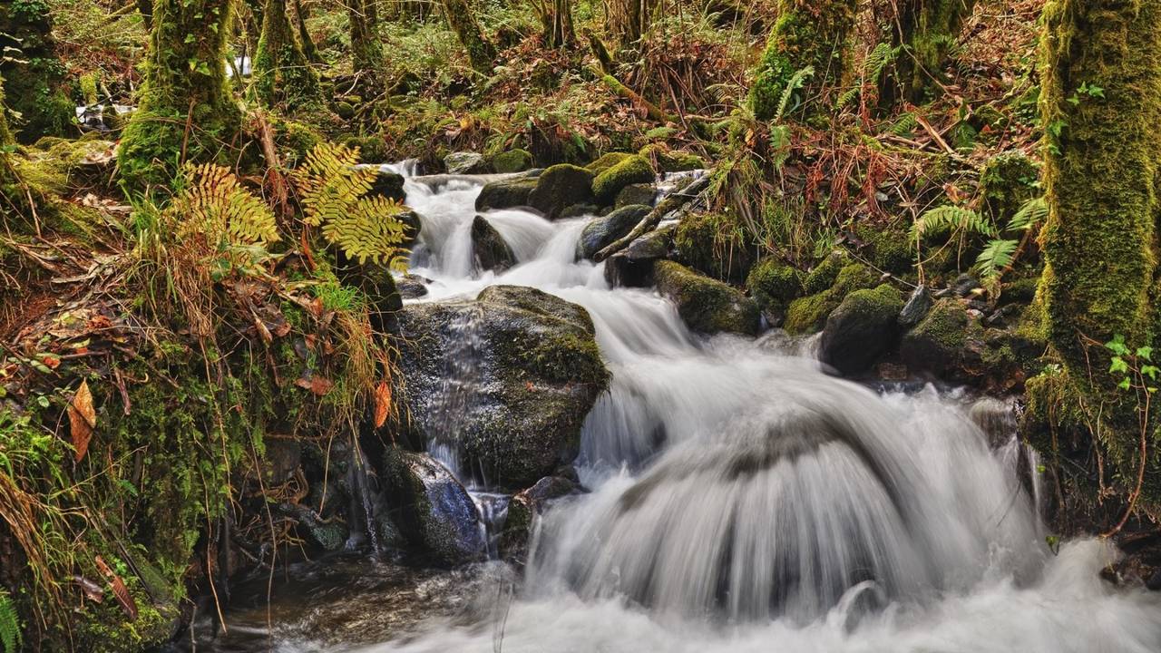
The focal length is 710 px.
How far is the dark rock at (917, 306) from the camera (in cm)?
574.6
